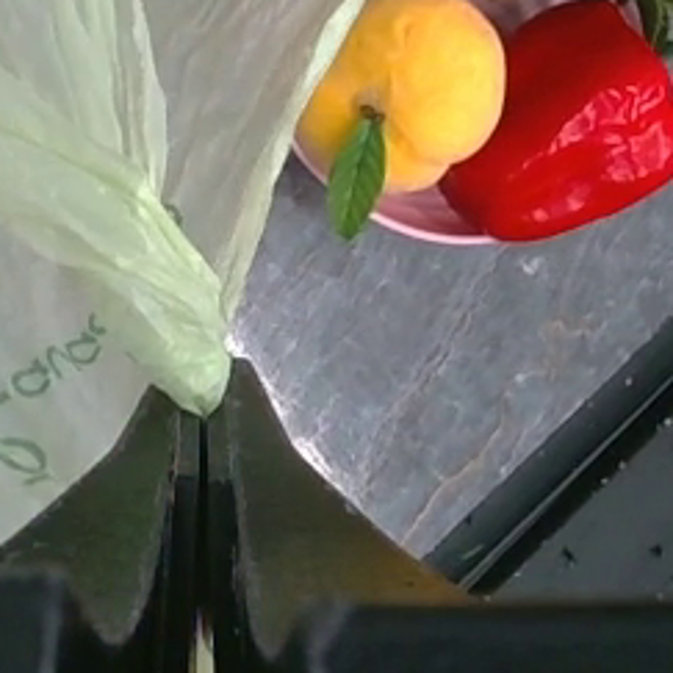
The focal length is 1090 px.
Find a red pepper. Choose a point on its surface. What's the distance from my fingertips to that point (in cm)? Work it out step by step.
Where the fingertips would meet: at (206, 381), depth ≈ 14.9 cm
Red pepper: at (594, 131), depth ≈ 39.5 cm
Forward = object depth − fingertip depth = 39.5 − 14.9 = 24.6 cm
Right of the fingertips ≈ 13.8 cm
Down from the fingertips ≈ -6.0 cm
Total distance = √(forward² + right² + down²) = √(24.6² + 13.8² + (-6.0)²) = 28.8 cm
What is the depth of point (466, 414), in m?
0.462
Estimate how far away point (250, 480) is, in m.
0.097
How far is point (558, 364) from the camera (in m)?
0.481
